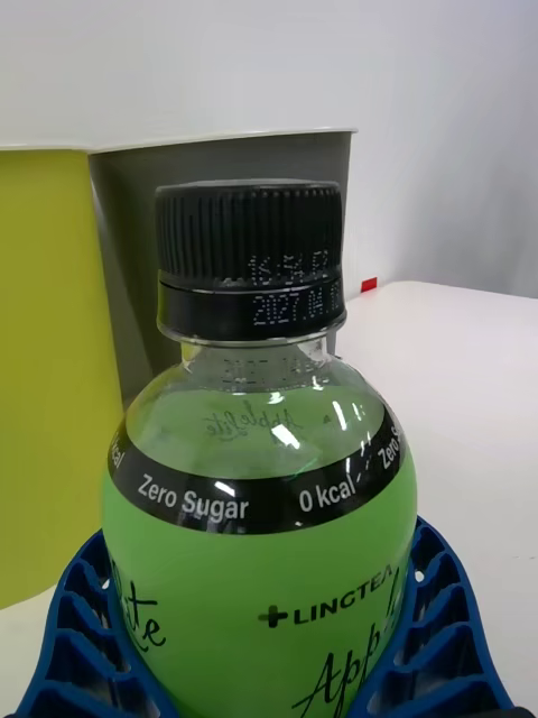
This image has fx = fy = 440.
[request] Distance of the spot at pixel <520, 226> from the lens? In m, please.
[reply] Somewhere near 0.913 meters.
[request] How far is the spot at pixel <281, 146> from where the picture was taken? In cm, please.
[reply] The spot at pixel <281, 146> sits about 25.9 centimeters away.
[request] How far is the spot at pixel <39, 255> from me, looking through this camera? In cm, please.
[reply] It's 19.5 centimeters away.
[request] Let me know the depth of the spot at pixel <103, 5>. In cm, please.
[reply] It's about 35.2 centimeters away.
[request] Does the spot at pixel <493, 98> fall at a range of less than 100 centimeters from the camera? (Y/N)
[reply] Y
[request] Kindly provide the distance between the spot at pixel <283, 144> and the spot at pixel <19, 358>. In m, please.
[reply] Around 0.186 meters, point to point.
